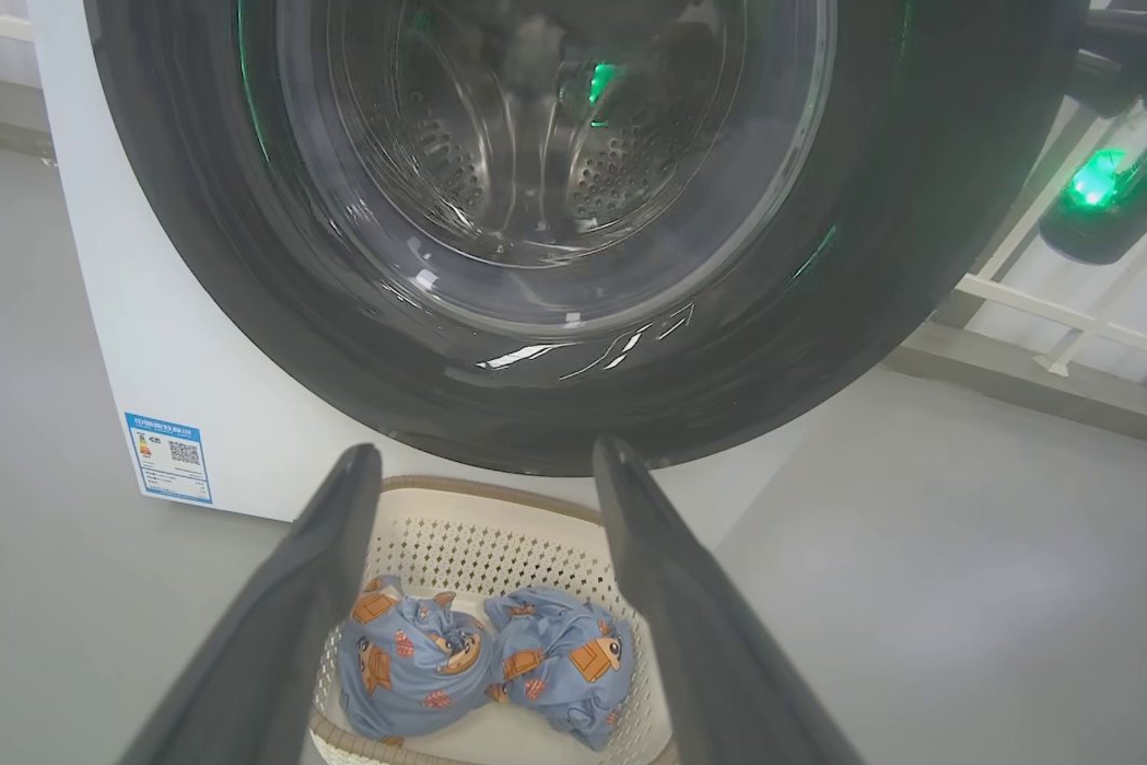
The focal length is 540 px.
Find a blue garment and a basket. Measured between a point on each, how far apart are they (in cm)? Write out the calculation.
Blue garment: pixel (563, 668), depth ≈ 43.5 cm
Basket: pixel (471, 539), depth ≈ 53.1 cm
Gap in the image plane ≈ 11.4 cm
Depth gap = 53.1 − 43.5 = 9.6 cm
Total distance = √(gap in the image plane² + depth gap²) = √(11.4² + 9.6²) = 14.9 cm
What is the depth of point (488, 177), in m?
0.383
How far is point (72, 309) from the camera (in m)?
0.773
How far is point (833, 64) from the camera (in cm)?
28.0
